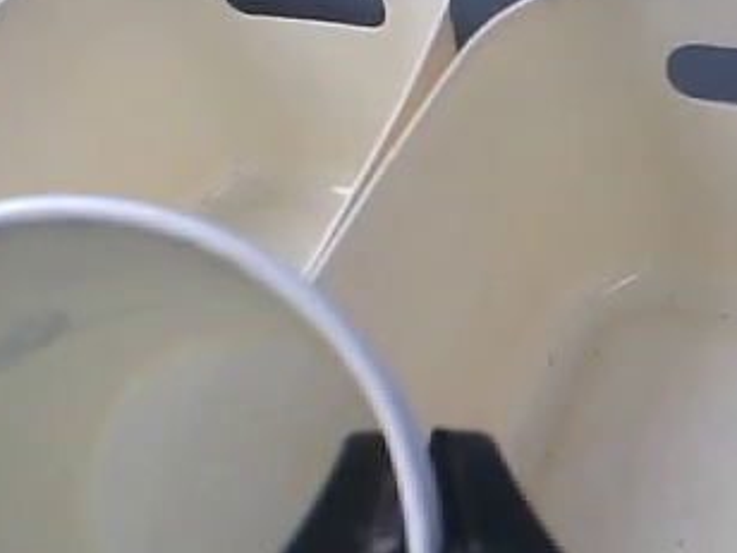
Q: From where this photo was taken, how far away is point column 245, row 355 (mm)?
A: It's about 157 millimetres away.
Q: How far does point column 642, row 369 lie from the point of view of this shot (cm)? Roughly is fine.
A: Around 44 centimetres.
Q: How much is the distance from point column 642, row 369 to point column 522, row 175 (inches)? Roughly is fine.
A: Approximately 4 inches.
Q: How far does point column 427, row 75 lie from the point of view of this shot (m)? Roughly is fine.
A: Roughly 0.36 metres from the viewpoint.
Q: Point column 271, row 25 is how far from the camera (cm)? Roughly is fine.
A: The camera is 49 centimetres from point column 271, row 25.
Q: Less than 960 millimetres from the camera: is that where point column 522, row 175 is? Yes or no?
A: Yes
